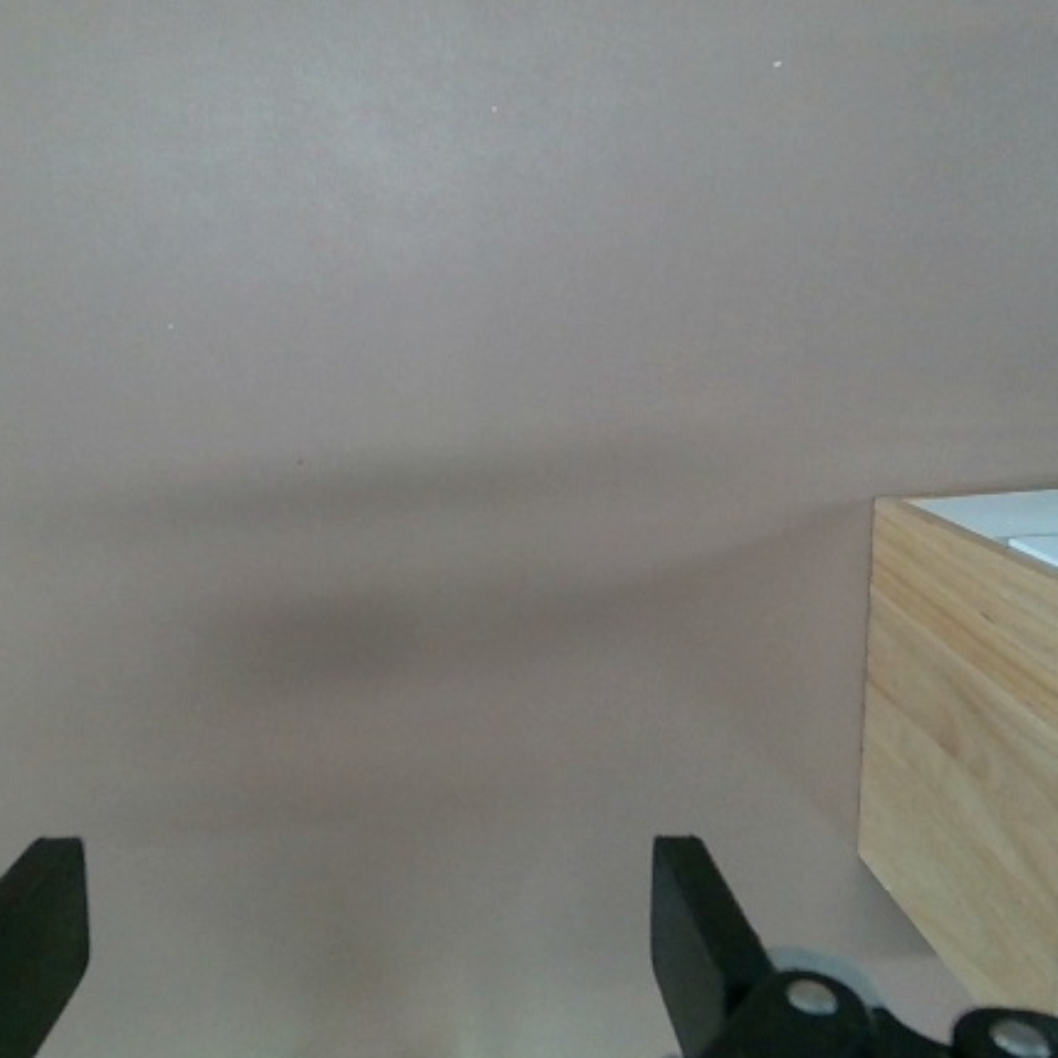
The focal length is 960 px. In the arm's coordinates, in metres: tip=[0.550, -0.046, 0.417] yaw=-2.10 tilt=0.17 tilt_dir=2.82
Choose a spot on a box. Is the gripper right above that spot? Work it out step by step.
Box: pixel (1036, 784)
Where the gripper would land: (389, 418)
Offset right in the image: about 0.309 m
Offset up in the image: about -0.158 m
Image right, in the arm's axes = (cos(yaw), sin(yaw)) = (cos(-2.10), sin(-2.10)) = (-0.505, -0.863)
Image up, in the arm's axes = (-sin(yaw), cos(yaw)) = (0.863, -0.505)
Move = offset right * image right + offset up * image up = 0.309 * (-0.505, -0.863) + (-0.158) * (0.863, -0.505) = (-0.292, -0.187) m
Target = tip + move = (0.550, -0.046) + (-0.292, -0.187) = (0.258, -0.233) m
Length of the move = sqrt((-0.292)^2 + (-0.187)^2) = 0.347 m
Lined up (within 0.02 m)? 0.347 >= 0.02, so no
